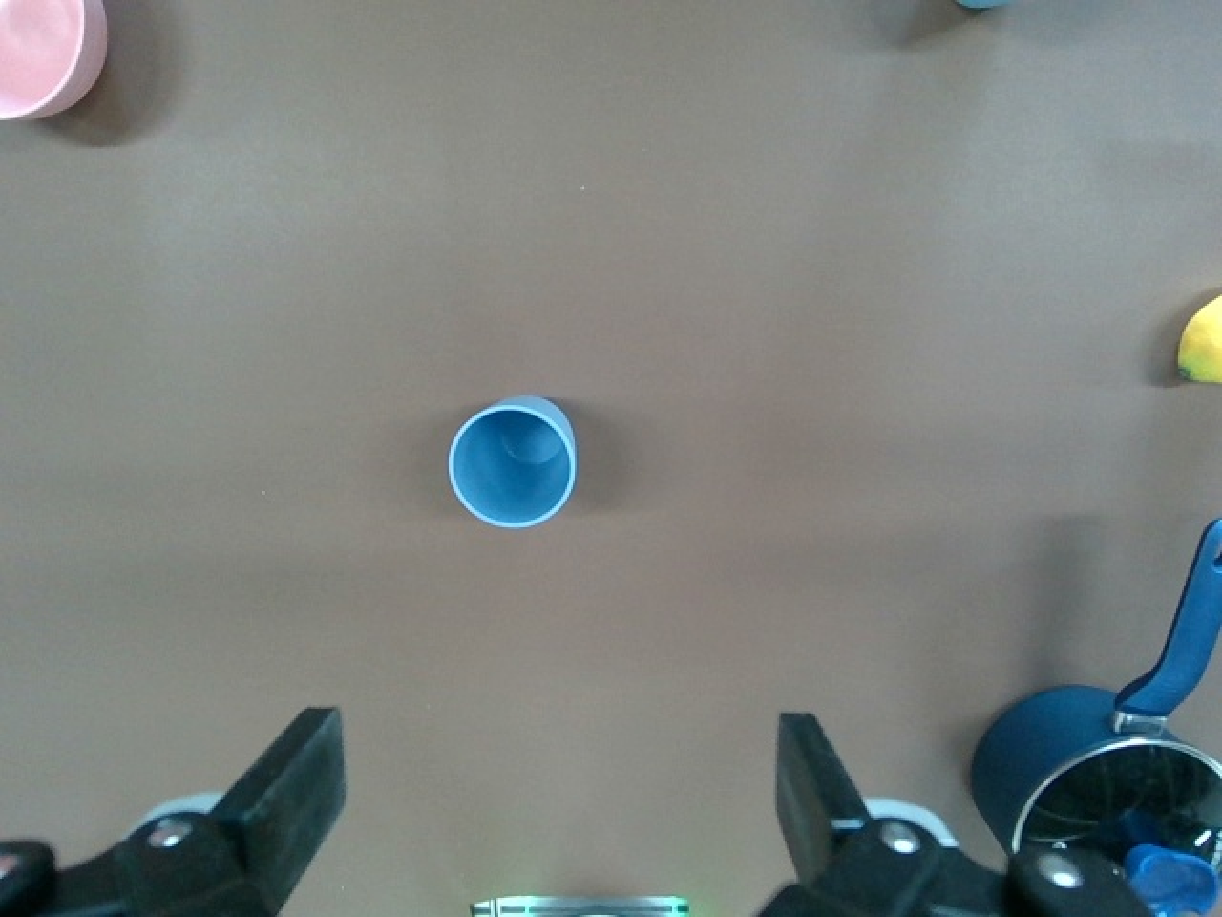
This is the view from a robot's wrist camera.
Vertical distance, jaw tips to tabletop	40 centimetres
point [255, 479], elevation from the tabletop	0 centimetres
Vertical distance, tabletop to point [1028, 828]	8 centimetres
